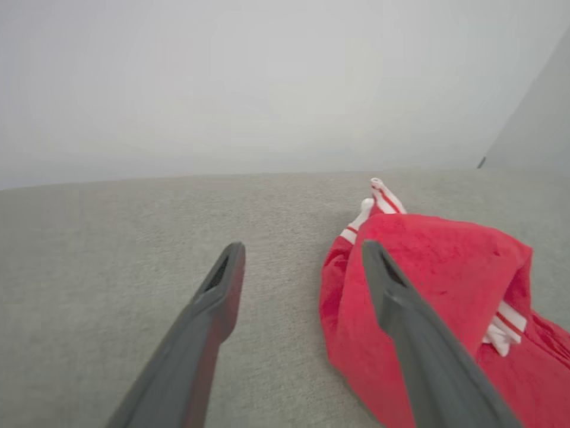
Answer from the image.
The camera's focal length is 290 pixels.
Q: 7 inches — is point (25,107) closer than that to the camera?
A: no
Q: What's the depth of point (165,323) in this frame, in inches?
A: 9.2 inches
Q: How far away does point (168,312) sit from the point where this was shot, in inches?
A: 9.5 inches
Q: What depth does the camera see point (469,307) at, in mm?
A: 159 millimeters
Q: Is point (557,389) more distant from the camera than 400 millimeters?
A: no
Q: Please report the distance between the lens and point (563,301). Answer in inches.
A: 11.9 inches
